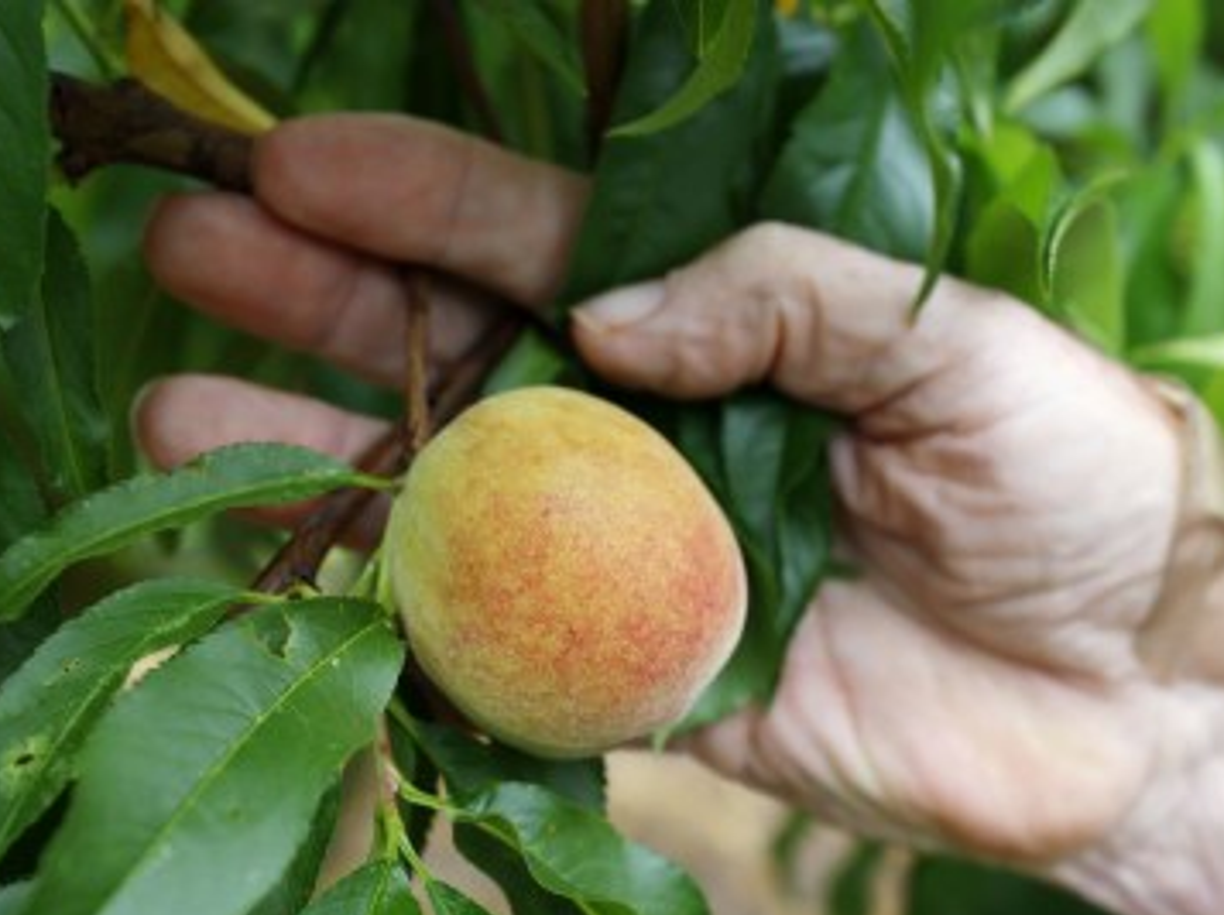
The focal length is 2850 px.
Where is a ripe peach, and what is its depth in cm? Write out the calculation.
Location: (564, 574)
Edge pixels: (457, 419), (670, 724)
Size in the image = √((670 - 457)² + (724 - 419)²) = 372 px
Actual size ≈ 6.4 cm
Depth = focal length × actual size / size in the image = 2850 × 6.4 / 372 = 49.0 cm
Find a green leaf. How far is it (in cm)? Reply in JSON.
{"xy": [193, 807], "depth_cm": 41.0}
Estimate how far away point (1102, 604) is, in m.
0.645
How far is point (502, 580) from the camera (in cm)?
48.0
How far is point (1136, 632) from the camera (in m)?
0.668
